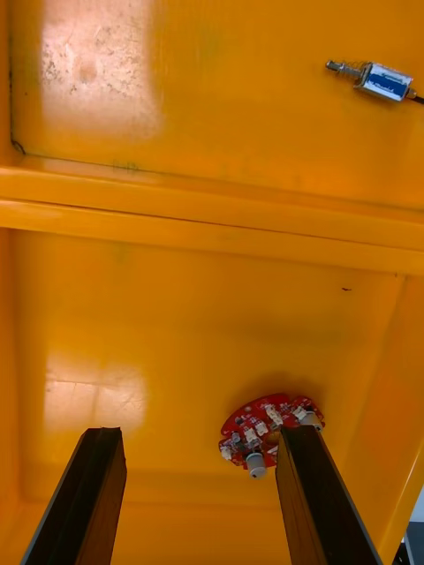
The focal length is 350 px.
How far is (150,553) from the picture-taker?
0.981ft

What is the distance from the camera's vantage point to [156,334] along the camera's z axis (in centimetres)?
27.6

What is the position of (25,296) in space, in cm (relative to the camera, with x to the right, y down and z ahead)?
(-13.4, 1.7, 25.9)

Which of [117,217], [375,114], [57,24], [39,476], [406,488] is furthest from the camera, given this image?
[39,476]

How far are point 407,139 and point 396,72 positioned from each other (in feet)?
0.16

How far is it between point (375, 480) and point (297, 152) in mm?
276

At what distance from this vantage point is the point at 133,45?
214mm

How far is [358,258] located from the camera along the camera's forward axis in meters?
0.20

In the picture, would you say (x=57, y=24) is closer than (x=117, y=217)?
No

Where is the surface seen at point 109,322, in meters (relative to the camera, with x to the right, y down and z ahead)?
(-0.073, 0.038, 0.270)

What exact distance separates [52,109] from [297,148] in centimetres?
16.4

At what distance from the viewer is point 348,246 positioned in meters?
0.20

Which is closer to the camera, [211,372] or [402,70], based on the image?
[402,70]

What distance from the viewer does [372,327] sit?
28.7 centimetres

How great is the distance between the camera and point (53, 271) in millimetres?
255

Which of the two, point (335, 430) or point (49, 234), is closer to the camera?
point (49, 234)

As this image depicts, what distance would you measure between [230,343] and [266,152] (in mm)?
149

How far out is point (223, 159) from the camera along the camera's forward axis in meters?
0.24

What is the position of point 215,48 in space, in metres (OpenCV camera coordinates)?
(0.008, -0.142, 0.217)

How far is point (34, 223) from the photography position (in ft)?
0.60

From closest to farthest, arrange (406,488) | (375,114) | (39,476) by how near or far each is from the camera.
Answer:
(375,114), (406,488), (39,476)

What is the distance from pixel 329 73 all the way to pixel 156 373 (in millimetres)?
254

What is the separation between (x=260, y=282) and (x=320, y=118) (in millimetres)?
122
